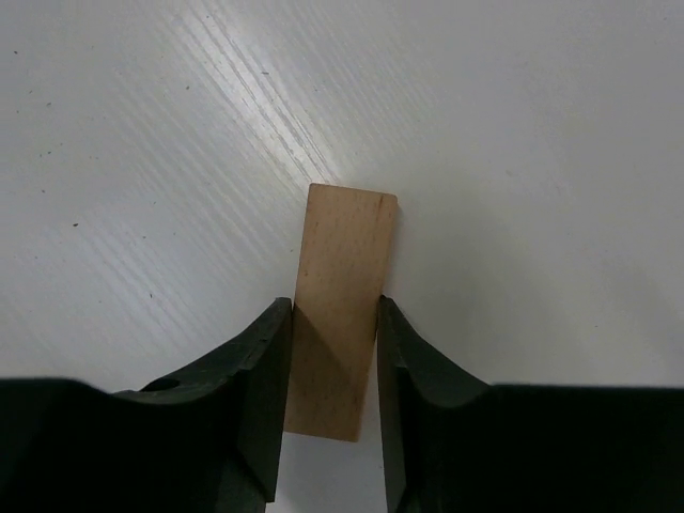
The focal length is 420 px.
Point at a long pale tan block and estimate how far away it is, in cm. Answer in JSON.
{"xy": [347, 221], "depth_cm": 14.2}
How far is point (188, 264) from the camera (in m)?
0.158
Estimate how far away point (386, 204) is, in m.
0.142
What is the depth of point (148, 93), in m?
0.152
